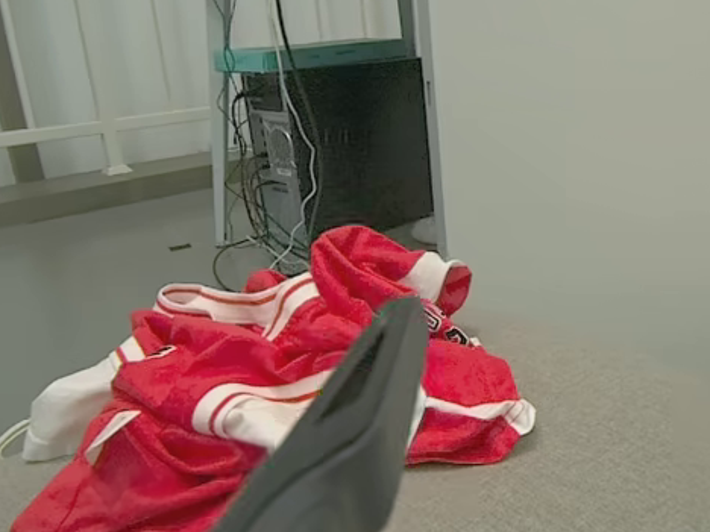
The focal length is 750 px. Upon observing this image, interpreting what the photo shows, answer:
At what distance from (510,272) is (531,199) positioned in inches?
4.66

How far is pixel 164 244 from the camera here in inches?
80.44

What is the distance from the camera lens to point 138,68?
2.43 meters

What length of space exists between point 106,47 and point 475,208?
1698mm

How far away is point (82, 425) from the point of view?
497mm

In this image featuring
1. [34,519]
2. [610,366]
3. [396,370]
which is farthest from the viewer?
[610,366]

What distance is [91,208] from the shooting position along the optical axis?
7.919ft

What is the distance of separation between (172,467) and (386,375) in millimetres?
336

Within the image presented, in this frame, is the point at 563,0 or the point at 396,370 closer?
the point at 396,370

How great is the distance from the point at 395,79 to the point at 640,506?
5.351 feet

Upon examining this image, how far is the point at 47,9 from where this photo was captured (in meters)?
2.25

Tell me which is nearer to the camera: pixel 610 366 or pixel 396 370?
pixel 396 370

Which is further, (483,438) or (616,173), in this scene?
(616,173)

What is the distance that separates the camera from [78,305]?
1.72 metres

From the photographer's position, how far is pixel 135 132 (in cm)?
248.2

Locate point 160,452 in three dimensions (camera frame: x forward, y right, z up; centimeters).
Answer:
(40.9, -8.9, -8.8)

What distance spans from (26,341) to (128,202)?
3.076ft

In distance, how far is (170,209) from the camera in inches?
92.48

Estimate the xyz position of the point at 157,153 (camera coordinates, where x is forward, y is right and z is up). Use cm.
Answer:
(252.6, -58.8, 35.2)

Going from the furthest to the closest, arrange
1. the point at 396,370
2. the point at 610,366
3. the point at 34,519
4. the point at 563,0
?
the point at 563,0 > the point at 610,366 > the point at 34,519 > the point at 396,370

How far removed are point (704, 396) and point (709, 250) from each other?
0.29 metres

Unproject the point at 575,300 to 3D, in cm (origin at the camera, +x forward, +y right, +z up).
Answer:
(88.9, 26.3, -4.6)

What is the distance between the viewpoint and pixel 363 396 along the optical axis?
3.65 inches
